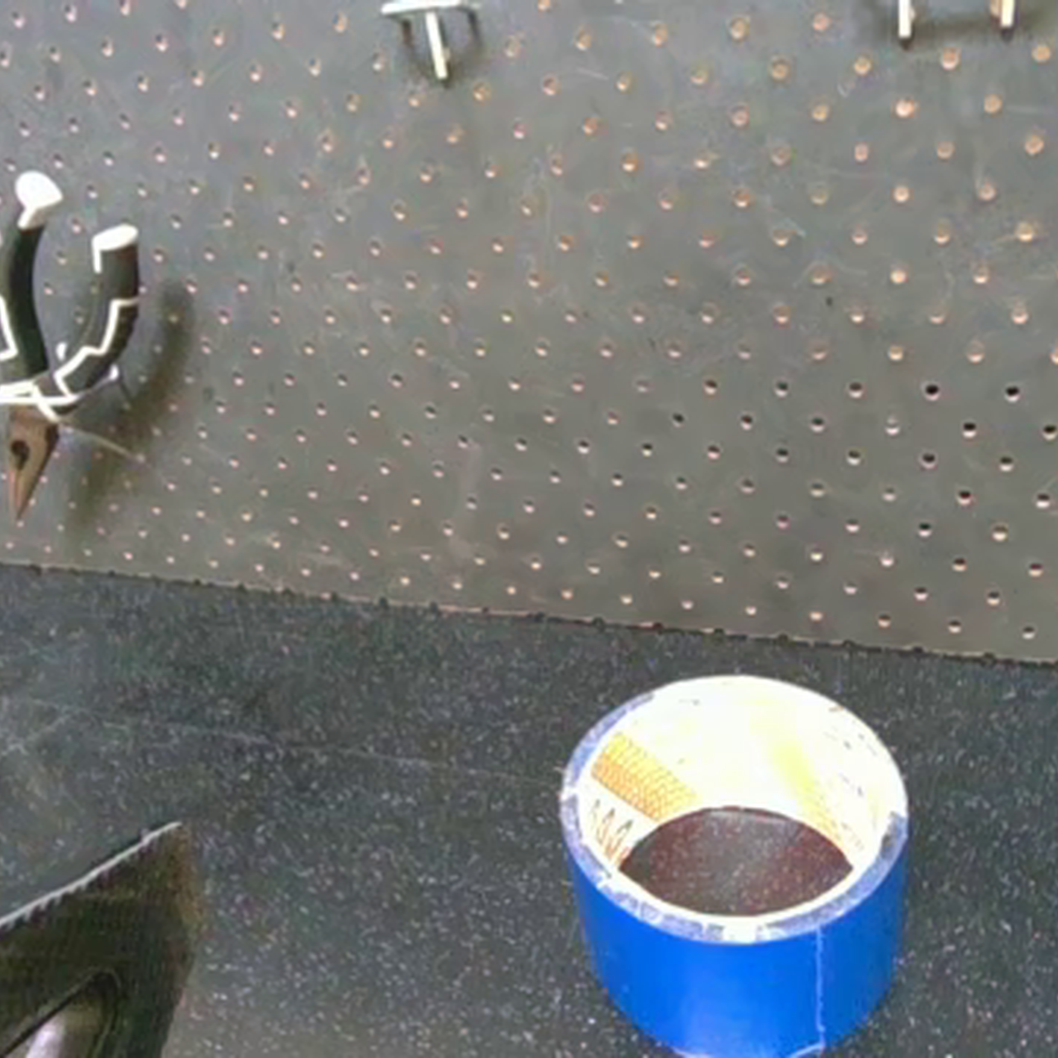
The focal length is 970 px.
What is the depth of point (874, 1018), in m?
0.247
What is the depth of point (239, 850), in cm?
31.6
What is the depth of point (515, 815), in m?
0.319
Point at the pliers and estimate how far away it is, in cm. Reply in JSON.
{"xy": [45, 386], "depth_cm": 40.1}
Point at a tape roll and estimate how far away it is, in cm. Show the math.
Pixel: (745, 974)
Endpoints: (571, 865), (903, 865)
Size in pixels = 903 - 571 = 332 px
Real size ~ 8.2 cm
Depth = focal length * real size / size in pixels = 970 * 8.2 / 332 = 24.0 cm
